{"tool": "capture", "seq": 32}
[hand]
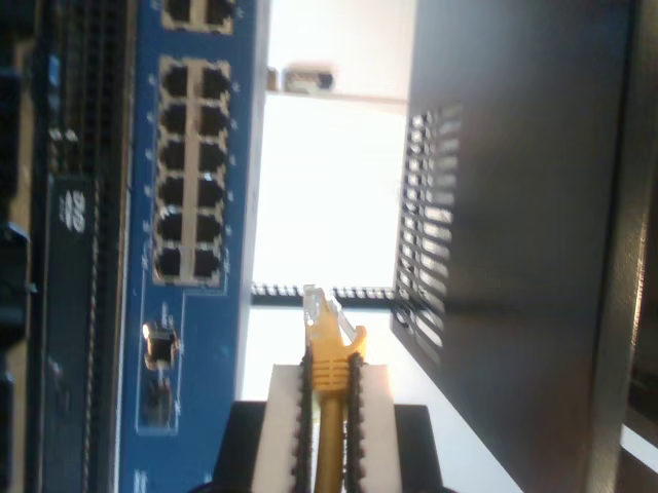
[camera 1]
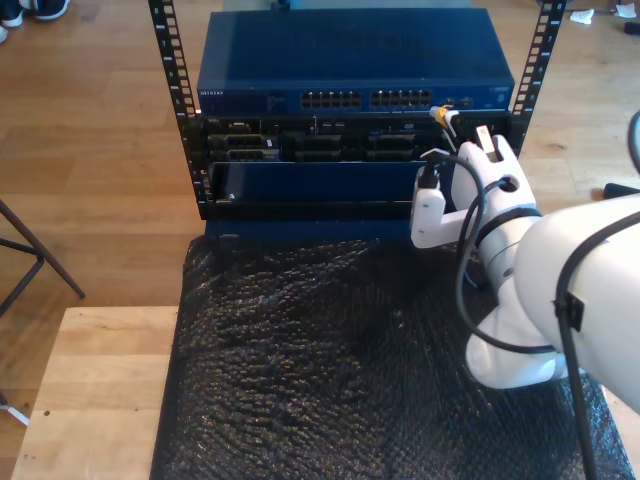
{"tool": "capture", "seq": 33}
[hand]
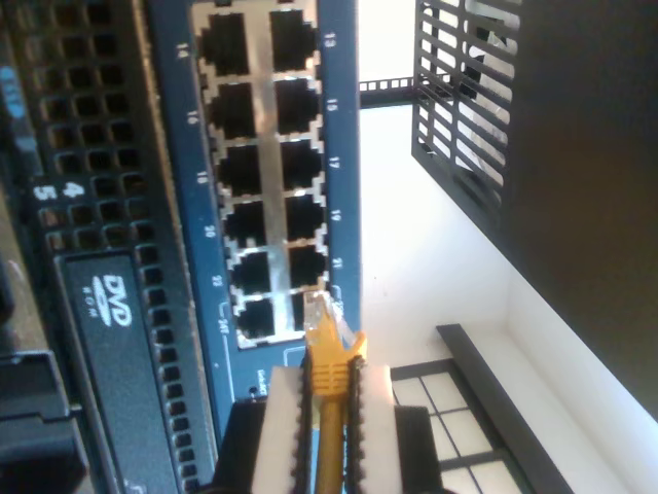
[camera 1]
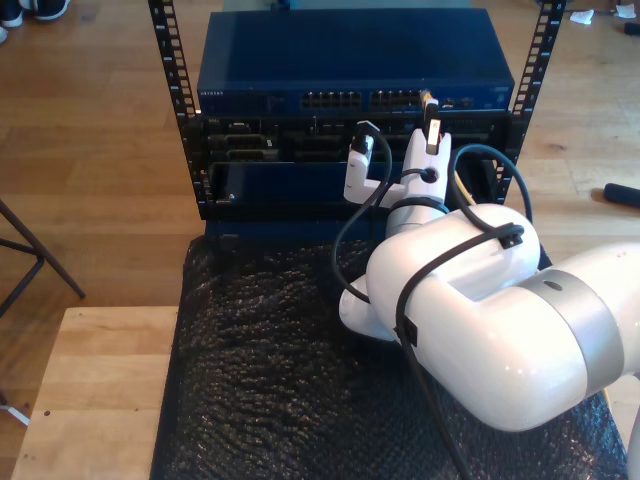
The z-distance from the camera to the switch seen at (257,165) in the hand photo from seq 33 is 149 mm.
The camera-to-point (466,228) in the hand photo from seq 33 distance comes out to 3024 mm.
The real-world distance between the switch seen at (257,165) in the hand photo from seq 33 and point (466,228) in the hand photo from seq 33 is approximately 2947 mm.
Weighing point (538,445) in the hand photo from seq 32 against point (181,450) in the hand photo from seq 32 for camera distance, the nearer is point (181,450) in the hand photo from seq 32.
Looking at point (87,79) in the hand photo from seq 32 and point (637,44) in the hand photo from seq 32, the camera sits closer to point (87,79) in the hand photo from seq 32.
